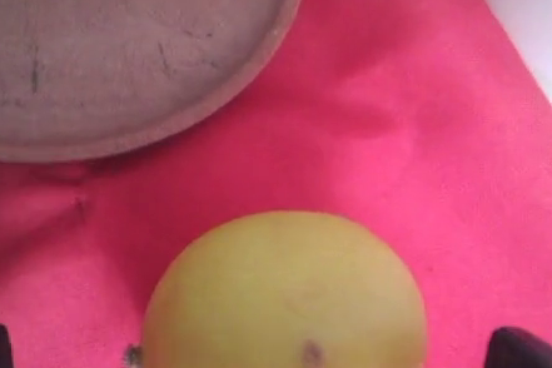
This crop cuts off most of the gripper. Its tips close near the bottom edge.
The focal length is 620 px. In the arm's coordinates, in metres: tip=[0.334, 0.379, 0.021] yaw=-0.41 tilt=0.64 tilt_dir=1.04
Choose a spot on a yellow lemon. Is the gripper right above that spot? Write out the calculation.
Yellow lemon: pixel (287, 337)
Going straight down, the gripper lands at: (243, 362)
Offset right in the picture ≈ 0.007 m
Offset up in the picture ≈ 0.004 m
Picture right, in the arm's axes = (cos(yaw), sin(yaw)) = (cos(-0.41), sin(-0.41)) = (0.917, -0.399)
Picture up, in the arm's axes = (-sin(yaw), cos(yaw)) = (0.399, 0.917)
Move = offset right · picture right + offset up · picture up = 0.007 · (0.917, -0.399) + 0.004 · (0.399, 0.917) = (0.008, 0.001) m
Target = tip + move = (0.334, 0.379) + (0.008, 0.001) = (0.342, 0.380) m
Length of the move = √(0.008² + 0.001²) = 0.008 m
Lined up (within 0.02 m)? 0.008 < 0.02, so yes
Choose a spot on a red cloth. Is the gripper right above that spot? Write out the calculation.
Red cloth: pixel (399, 110)
Going straight down, the gripper lands at: (243, 362)
Offset right in the picture ≈ 0.050 m
Offset up in the picture ≈ 0.073 m
Picture right, in the arm's axes = (cos(yaw), sin(yaw)) = (cos(-0.41), sin(-0.41)) = (0.917, -0.399)
Picture up, in the arm's axes = (-sin(yaw), cos(yaw)) = (0.399, 0.917)
Move = offset right · picture right + offset up · picture up = 0.050 · (0.917, -0.399) + 0.073 · (0.399, 0.917) = (0.075, 0.047) m
Target = tip + move = (0.334, 0.379) + (0.075, 0.047) = (0.409, 0.426) m
Length of the move = √(0.075² + 0.047²) = 0.089 m
Lined up (within 0.02 m)? 0.089 ≥ 0.02, so no
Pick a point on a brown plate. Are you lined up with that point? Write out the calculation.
Brown plate: pixel (63, 24)
Going straight down, the gripper lands at: (243, 362)
Offset right in the picture ≈ -0.048 m
Offset up in the picture ≈ 0.090 m
Picture right, in the arm's axes = (cos(yaw), sin(yaw)) = (cos(-0.41), sin(-0.41)) = (0.917, -0.399)
Picture up, in the arm's axes = (-sin(yaw), cos(yaw)) = (0.399, 0.917)
Move = offset right · picture right + offset up · picture up = -0.048 · (0.917, -0.399) + 0.090 · (0.399, 0.917) = (-0.008, 0.102) m
Target = tip + move = (0.334, 0.379) + (-0.008, 0.102) = (0.326, 0.481) m
Length of the move = √((-0.008)² + 0.102²) = 0.102 m
Lined up (within 0.02 m)? 0.102 ≥ 0.02, so no
